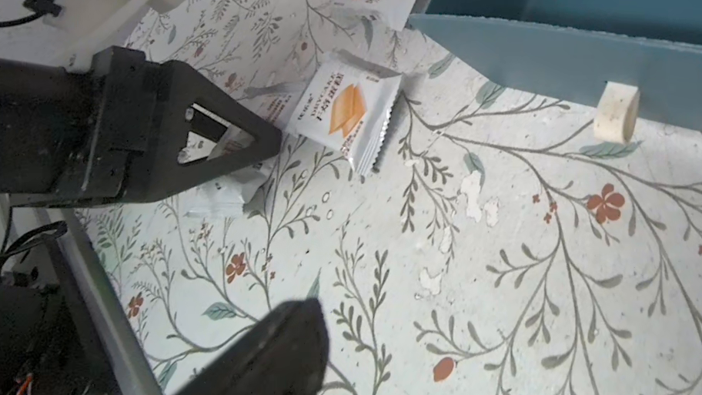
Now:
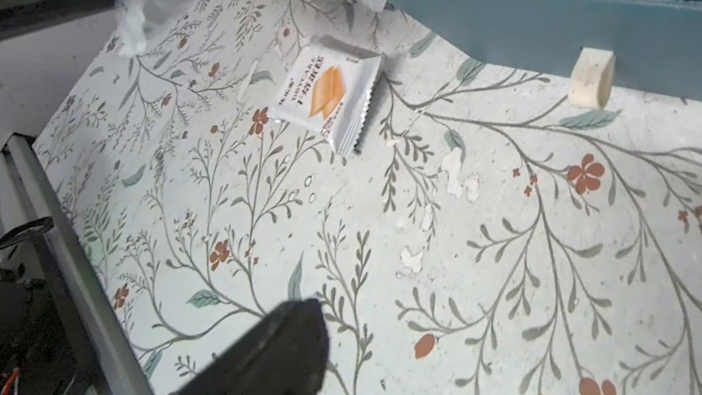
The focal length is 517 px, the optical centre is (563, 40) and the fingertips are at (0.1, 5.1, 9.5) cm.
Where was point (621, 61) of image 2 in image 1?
[645, 96]
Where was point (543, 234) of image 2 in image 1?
[562, 262]
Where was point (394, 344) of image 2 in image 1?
[413, 366]
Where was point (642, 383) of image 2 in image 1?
out of view
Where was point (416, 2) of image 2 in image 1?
[441, 30]
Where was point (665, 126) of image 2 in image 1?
[685, 159]
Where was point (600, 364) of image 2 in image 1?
out of view
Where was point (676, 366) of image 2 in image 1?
out of view
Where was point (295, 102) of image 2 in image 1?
[315, 118]
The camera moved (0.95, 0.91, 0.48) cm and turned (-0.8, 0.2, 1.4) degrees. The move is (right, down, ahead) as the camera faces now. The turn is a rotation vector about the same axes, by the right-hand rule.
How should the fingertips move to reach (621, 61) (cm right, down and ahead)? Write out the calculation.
Match in image 1: (645, 96)
Lens distortion: small, but non-square pixels can throw off triangulation
Depth by eye ~ 19.4 cm
Right of the camera = (x - centre x) * depth / focal length = (621 - 563) * 19.4 / 517 = 2.2 cm
Down from the camera = (y - centre y) * depth / focal length = (61 - 40) * 19.4 / 517 = 0.8 cm
From the fingertips = (right, down, depth) - fingertips = (2.2, 0.8, 19.4) - (0.1, 5.1, 9.5) = (2.1, -4.3, 9.9) cm
If I closed now, would that point be between the fingertips? no
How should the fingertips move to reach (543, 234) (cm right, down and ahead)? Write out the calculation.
Match in image 1: (562, 262)
Lens distortion: small
Without the rotation = (562, 262) rotated by (0.8, -0.2, -1.4) degrees = (566, 253)
Shift in x = 566 - 543 = 23 px
Pixels from centre = 566 - 563 = 3 px
Depth = (focal length * move right - pixels from centre * move ahead) / shift = (517 * 0.95 - 3 * 0.48) / 23 = (491.15 - 1.44) / 23 = 489.71 / 23 = 21.3 cm
Right of the camera ~ -0.8 cm
Down from the camera ~ 7.5 cm
From the fingertips = (right, down, depth) - fingertips = (-0.8, 7.5, 21.3) - (0.1, 5.1, 9.5) = (-0.9, 2.4, 11.8) cm
If I closed now, would that point be between the fingertips? no
